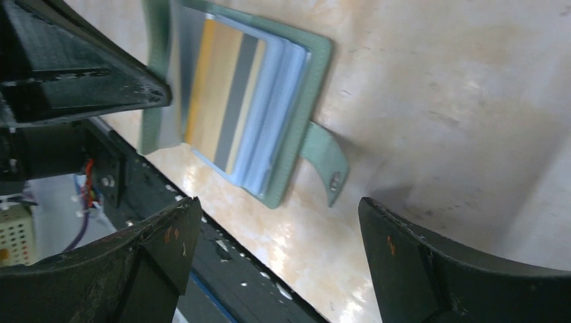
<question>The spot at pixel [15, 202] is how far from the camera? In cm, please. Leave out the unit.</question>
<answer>59.6</answer>
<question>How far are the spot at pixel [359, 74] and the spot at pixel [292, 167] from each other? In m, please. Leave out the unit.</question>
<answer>0.066</answer>
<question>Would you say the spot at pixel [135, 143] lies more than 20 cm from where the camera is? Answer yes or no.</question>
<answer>yes</answer>
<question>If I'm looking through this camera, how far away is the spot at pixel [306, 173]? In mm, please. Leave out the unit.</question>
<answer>172</answer>
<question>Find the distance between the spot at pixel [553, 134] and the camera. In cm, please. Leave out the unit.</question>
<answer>10.2</answer>
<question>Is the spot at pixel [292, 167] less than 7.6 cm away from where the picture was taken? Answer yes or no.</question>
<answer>no</answer>
